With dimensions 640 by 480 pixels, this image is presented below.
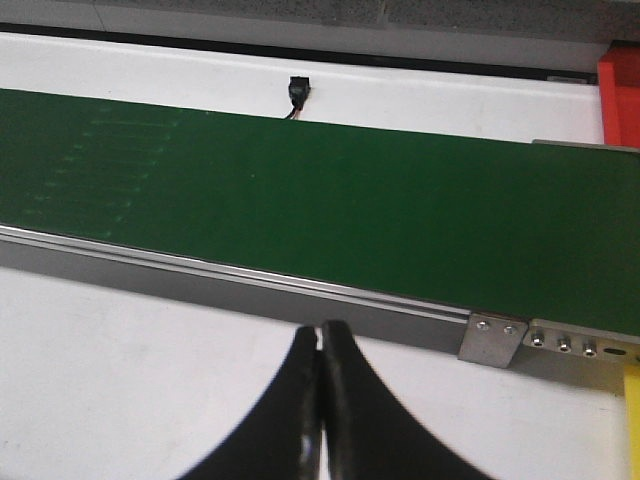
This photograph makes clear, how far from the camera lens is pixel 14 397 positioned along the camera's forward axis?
36.2 cm

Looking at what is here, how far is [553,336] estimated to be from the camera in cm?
28.7

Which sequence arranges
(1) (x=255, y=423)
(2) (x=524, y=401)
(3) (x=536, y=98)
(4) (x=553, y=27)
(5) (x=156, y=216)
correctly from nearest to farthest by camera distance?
1. (1) (x=255, y=423)
2. (2) (x=524, y=401)
3. (5) (x=156, y=216)
4. (4) (x=553, y=27)
5. (3) (x=536, y=98)

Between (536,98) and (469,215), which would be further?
(536,98)

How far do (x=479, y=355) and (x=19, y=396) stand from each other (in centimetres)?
33.2

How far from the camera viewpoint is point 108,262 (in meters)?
0.368

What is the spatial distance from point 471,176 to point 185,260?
0.695ft

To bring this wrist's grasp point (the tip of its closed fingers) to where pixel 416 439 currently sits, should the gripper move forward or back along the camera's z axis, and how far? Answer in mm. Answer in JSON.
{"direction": "back", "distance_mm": 48}

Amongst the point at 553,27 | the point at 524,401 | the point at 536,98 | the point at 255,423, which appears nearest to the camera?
the point at 255,423

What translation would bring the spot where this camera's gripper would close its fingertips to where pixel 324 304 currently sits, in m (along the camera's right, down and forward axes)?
(0.000, 0.019, 0.217)

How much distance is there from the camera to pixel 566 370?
337 mm

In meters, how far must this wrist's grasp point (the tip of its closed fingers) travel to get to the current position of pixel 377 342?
0.253

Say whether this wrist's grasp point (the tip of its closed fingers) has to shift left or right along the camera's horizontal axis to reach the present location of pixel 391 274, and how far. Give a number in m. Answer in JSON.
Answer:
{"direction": "right", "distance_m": 0.043}

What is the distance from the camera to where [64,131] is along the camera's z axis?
1.386 ft

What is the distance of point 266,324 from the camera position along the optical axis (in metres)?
0.380

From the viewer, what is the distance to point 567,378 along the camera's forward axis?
1.095 ft

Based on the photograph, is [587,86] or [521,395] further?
[587,86]

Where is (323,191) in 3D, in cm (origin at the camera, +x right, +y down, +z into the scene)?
(0.0, -2.8, 36.0)

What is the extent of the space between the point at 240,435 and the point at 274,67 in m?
0.547

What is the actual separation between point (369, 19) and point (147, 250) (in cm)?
32.8

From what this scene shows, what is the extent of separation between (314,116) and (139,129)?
7.02 inches

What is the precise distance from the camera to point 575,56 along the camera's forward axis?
488 mm

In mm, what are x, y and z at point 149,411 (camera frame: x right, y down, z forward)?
(-122, 128, 348)

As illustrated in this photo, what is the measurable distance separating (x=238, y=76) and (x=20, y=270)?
11.90 inches

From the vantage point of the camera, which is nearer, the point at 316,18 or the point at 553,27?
the point at 553,27

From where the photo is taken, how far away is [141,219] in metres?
0.359

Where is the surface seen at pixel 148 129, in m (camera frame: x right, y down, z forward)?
(-0.148, -0.085, 0.416)
